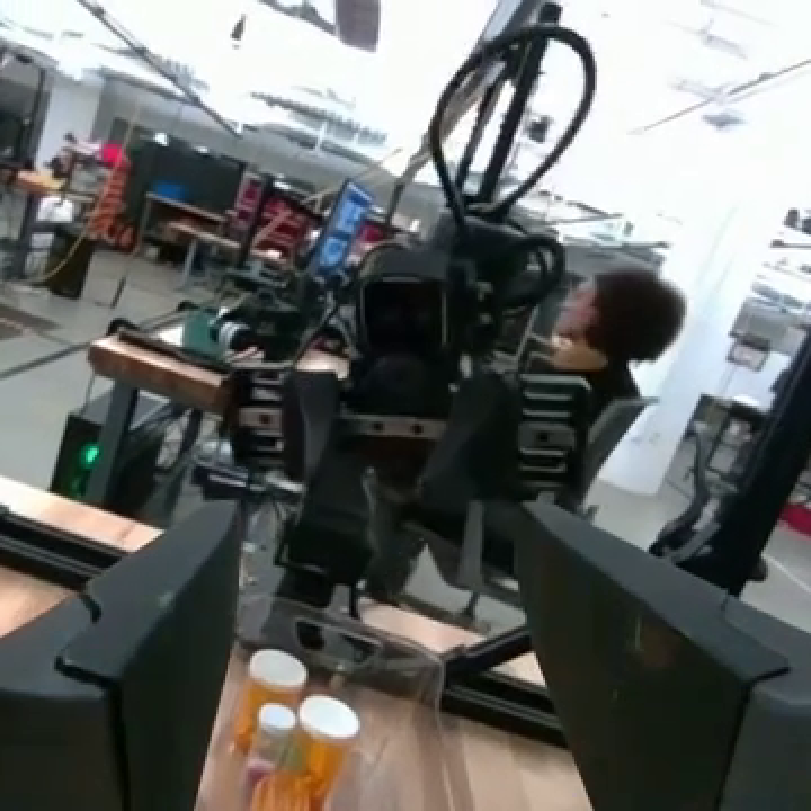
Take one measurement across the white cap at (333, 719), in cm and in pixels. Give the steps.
Actual size ≈ 4.5 cm
Endpoints: (301, 711), (359, 727)
Size in the image = √((359 - 301)² + (727 - 711)²) = 60 px
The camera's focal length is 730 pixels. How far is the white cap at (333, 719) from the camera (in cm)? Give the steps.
Depth = focal length × actual size / size in the image = 730 × 4.5 / 60 = 54.8 cm
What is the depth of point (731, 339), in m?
5.186
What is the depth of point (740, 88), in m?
4.743
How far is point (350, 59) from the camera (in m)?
5.060
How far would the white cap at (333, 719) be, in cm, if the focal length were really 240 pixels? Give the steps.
Depth = focal length × actual size / size in the image = 240 × 4.5 / 60 = 18.0 cm
